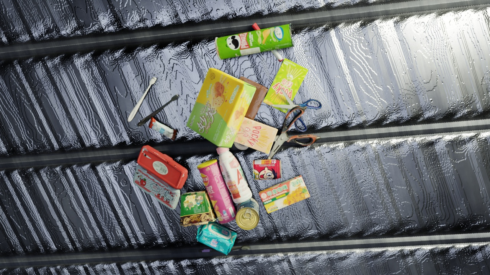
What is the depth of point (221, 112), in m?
1.065
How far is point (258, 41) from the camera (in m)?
1.044
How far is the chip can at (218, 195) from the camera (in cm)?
118.3
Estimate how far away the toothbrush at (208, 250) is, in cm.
124.7
